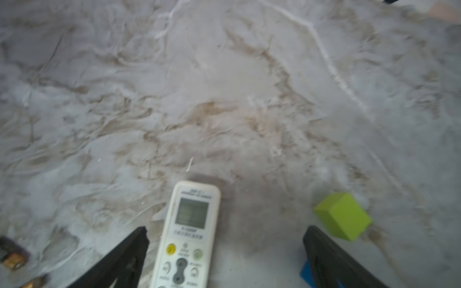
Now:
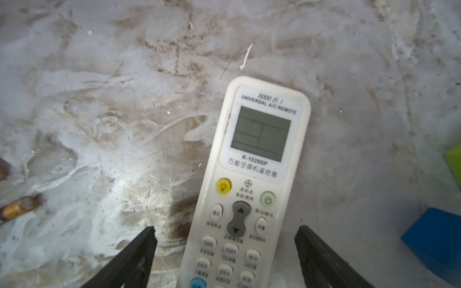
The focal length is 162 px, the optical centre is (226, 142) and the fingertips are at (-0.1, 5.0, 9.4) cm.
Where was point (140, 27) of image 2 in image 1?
[129, 154]
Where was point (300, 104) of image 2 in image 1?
[213, 192]
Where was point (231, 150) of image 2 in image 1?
[175, 225]
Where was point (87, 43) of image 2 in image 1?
[97, 166]
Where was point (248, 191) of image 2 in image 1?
[185, 251]
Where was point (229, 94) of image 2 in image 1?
[174, 191]
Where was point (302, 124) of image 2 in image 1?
[215, 204]
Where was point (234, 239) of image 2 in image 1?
[177, 286]
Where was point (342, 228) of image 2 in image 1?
[259, 271]
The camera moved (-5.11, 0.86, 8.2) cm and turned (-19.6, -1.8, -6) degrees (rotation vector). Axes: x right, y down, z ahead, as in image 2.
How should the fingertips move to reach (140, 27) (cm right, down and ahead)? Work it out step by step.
Match in image 1: (129, 154)
Lens distortion: small, but non-square pixels can throw off triangulation
Estimated depth ~ 11.3 cm
Right of the camera ~ -6.0 cm
Down from the camera ~ -7.5 cm
From the fingertips = (right, down, depth) - fingertips = (-6.0, -7.5, 11.3) - (-0.1, 5.0, 9.4) = (-5.9, -12.5, 1.9) cm
Between the fingers? no
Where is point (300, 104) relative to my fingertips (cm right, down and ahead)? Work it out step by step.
Match in image 1: (213, 192)
Lens distortion: small
Corrected for the turn = (213, 192) rotated by (19.6, 1.8, 6) degrees = (217, 134)
Parallax in x = 217 - 300 = -83 px
Pixels from centre = 217 - 226 = -9 px
Depth = (focal length * move right - pixels from centre * move ahead) / parallax = (162 * (-5.11) - (-9) * 8.2) / (-83) = (-827.82 - (-73.8)) / (-83) = -754.02 / (-83) = 9.1 cm
Right of the camera = (x - centre x) * depth / focal length = (300 - 226) * 9.1 / 162 = 4.2 cm
Down from the camera = (y - centre y) * depth / focal length = (104 - 142) * 9.1 / 162 = -2.1 cm
From the fingertips = (right, down, depth) - fingertips = (4.2, -2.1, 9.1) - (-0.1, 5.0, 9.4) = (4.3, -7.1, -0.3) cm
Between the fingers? no
